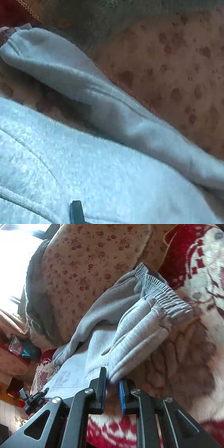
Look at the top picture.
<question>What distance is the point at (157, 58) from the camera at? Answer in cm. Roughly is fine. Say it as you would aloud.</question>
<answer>forty-four centimetres</answer>
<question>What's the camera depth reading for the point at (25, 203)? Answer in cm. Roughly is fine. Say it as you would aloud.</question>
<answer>eight centimetres</answer>
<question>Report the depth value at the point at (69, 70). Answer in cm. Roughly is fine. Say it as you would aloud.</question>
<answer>twenty-eight centimetres</answer>
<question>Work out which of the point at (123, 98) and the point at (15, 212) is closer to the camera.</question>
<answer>the point at (15, 212)</answer>
